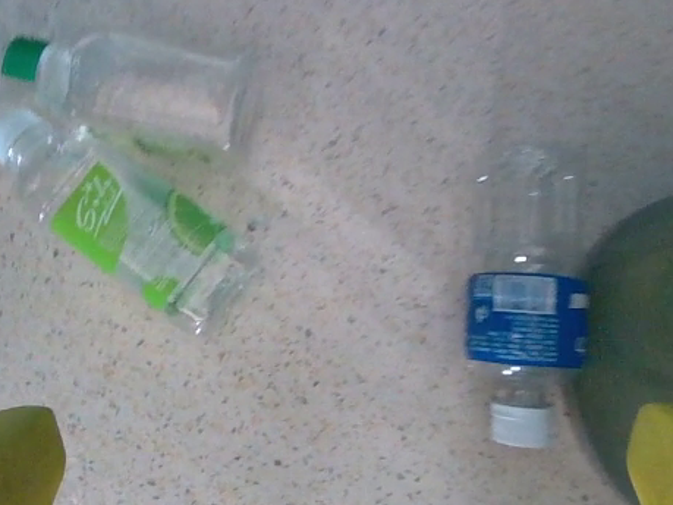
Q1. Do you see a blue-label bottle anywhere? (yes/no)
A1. Yes.

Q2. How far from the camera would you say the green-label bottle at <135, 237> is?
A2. 28.4 cm.

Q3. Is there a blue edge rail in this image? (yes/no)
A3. No.

